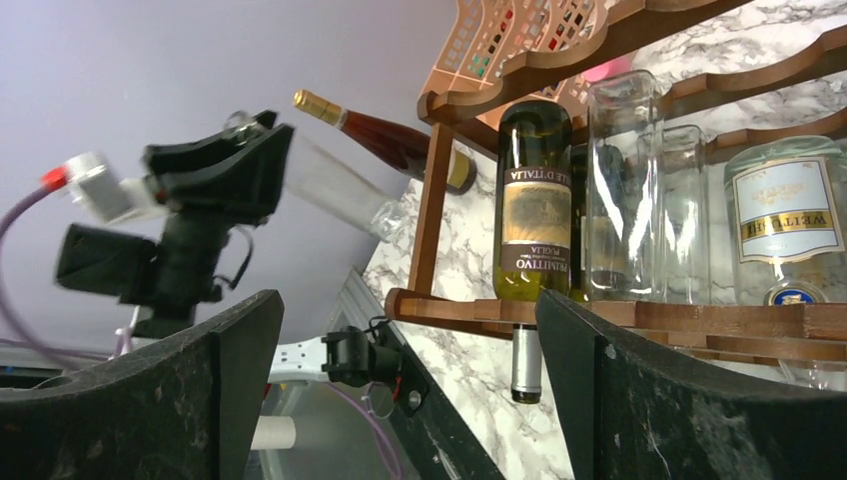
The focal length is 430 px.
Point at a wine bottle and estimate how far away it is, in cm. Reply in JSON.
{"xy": [396, 142], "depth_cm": 66.7}
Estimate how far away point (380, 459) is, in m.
0.765
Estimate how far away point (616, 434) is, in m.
0.088
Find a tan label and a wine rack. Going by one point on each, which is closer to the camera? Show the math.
Tan label: pixel (536, 185), depth ≈ 40.7 cm
Wine rack: pixel (798, 332), depth ≈ 18.3 cm
Compare the depths: 18.3 < 40.7
Closer to the camera: wine rack
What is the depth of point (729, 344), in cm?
29.6
